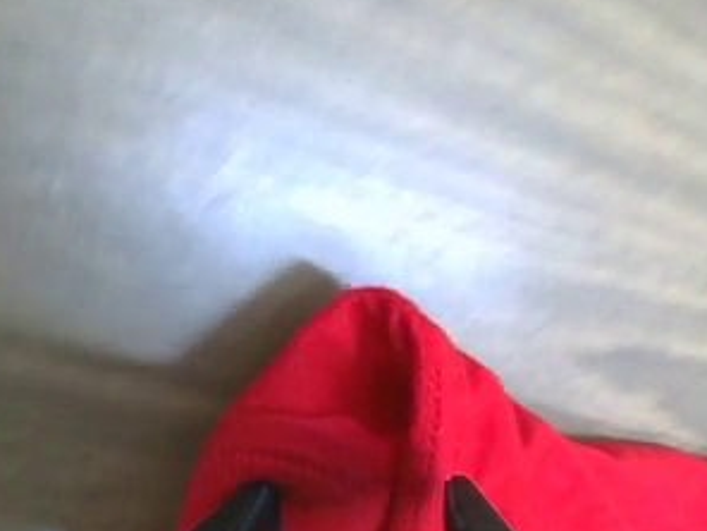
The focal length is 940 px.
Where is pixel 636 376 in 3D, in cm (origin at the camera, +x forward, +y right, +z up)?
(20.6, 6.4, -2.5)

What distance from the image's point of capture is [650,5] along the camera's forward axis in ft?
0.612

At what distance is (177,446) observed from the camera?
15.5cm

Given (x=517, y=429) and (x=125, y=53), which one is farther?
(x=517, y=429)

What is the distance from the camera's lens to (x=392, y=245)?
0.168 metres

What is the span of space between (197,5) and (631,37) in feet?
0.289

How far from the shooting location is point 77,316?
143 millimetres

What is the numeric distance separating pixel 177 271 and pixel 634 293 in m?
0.102

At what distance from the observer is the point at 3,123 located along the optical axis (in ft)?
0.439

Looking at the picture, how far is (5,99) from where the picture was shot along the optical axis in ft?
0.437

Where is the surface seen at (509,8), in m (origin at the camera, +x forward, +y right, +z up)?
(0.171, 0.028, 0.045)

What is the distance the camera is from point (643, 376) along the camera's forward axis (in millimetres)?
207

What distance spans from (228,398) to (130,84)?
0.052 m

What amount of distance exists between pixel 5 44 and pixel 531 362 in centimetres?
11.3

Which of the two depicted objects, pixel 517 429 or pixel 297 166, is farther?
pixel 517 429

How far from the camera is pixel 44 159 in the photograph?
0.137 m

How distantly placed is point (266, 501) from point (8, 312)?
4.7 cm

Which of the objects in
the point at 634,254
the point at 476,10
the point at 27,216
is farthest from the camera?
the point at 634,254

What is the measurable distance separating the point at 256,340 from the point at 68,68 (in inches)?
2.03

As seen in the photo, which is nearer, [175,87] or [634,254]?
[175,87]

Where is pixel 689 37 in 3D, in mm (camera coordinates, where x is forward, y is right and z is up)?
(193, 68, 46)

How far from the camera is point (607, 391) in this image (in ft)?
0.665

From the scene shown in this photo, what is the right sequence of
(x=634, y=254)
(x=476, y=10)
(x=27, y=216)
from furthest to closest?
1. (x=634, y=254)
2. (x=476, y=10)
3. (x=27, y=216)
